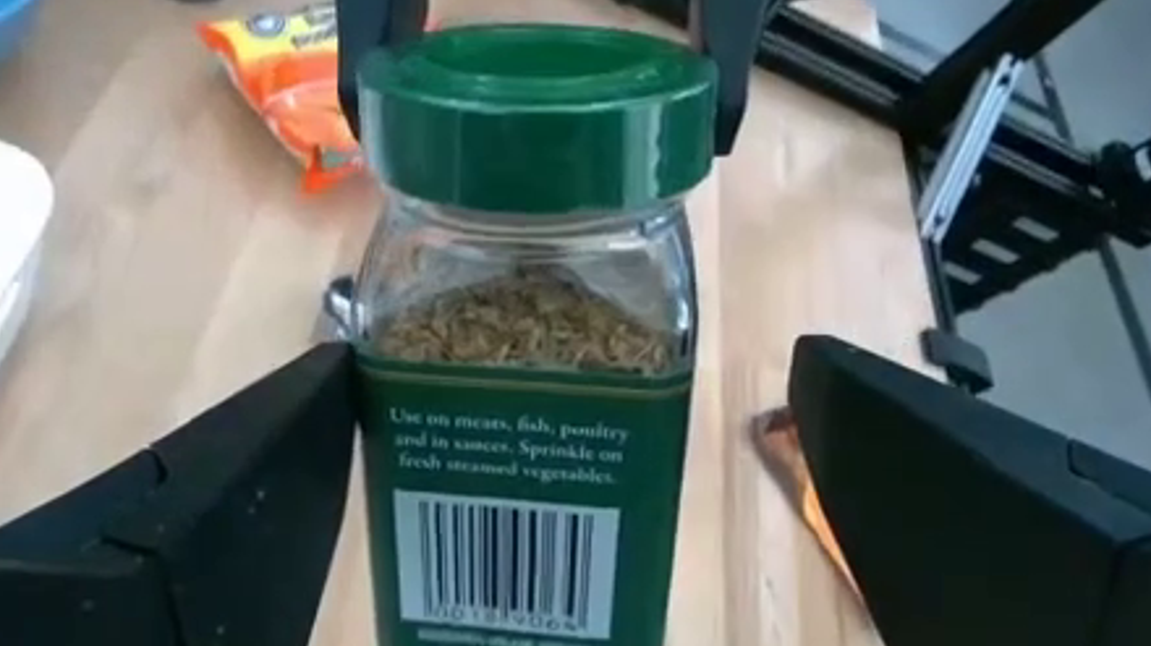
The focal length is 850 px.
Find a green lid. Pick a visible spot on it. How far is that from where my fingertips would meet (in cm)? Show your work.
Where the fingertips would meet: pixel (569, 367), depth ≈ 11.0 cm
Green lid: pixel (537, 119), depth ≈ 8.4 cm
Forward = object depth - fingertip depth = 8.4 - 11.0 = -2.6 cm
Right of the fingertips ≈ -0.5 cm
Down from the fingertips ≈ -2.9 cm
Distance = √(forward² + right² + down²) = √((-2.6)² + (-0.5)² + (-2.9)²) = 3.9 cm
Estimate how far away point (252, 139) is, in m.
0.46
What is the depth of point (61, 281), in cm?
37.7
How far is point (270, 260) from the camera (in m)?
0.42
